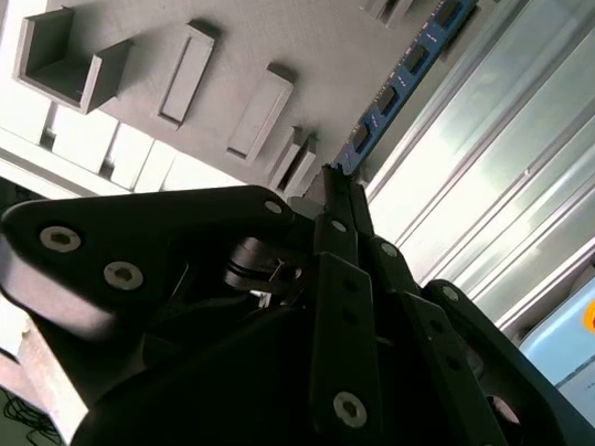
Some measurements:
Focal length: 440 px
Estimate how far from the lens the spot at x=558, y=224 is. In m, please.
around 0.298 m

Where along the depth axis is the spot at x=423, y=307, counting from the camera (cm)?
around 9.8 cm

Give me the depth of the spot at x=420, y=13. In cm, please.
around 22.8 cm

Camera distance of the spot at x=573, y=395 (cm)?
around 34.3 cm

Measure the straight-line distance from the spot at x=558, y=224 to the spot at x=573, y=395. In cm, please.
around 15.1 cm

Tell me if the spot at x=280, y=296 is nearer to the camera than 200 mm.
yes

